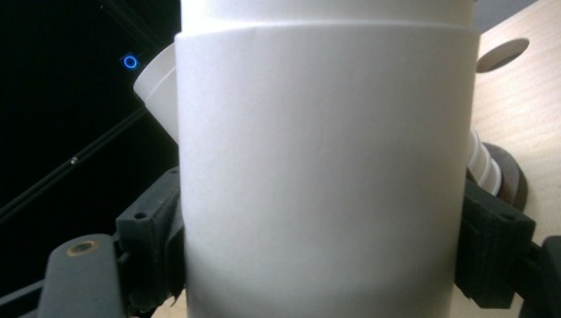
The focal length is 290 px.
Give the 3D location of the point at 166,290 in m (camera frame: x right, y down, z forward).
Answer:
(-0.028, 0.032, 0.070)

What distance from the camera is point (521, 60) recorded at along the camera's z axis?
258 millimetres

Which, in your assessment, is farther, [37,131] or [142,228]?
[37,131]

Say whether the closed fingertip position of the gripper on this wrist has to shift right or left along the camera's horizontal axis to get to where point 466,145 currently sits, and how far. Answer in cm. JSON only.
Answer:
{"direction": "right", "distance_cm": 3.2}

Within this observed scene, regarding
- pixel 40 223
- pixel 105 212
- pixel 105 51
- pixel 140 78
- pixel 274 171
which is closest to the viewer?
pixel 274 171

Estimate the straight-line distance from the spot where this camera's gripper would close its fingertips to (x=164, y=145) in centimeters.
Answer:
146.9

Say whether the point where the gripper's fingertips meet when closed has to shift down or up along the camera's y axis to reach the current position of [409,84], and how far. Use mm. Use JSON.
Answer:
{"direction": "up", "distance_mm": 20}

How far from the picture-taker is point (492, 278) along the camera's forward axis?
67mm

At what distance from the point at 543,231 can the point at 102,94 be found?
157.0 cm

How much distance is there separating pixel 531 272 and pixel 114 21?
1.84 meters

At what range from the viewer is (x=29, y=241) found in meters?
1.02

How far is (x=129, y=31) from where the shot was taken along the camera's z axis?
1.49 meters

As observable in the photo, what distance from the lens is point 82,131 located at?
1232 millimetres

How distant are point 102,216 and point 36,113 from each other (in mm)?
491

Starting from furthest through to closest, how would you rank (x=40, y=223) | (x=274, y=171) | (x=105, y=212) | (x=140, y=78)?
(x=105, y=212) → (x=40, y=223) → (x=140, y=78) → (x=274, y=171)

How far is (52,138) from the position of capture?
115.4 centimetres

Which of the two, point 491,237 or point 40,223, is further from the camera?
point 40,223

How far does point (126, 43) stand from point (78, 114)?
47.6 cm

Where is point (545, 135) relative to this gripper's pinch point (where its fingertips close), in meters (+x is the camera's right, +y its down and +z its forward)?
(0.168, -0.022, 0.078)

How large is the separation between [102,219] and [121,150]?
12.40 inches

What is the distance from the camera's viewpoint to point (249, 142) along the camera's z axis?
0.174 ft

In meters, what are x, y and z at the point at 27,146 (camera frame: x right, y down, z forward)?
(-0.975, -0.049, 1.101)

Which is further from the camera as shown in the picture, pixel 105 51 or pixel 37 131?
pixel 105 51

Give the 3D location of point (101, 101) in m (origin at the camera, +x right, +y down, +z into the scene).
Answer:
(-0.829, -0.267, 1.325)

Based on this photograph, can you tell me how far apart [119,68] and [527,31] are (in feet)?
5.19

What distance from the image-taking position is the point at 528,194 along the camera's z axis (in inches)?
6.74

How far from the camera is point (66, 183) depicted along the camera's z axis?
112.8 cm
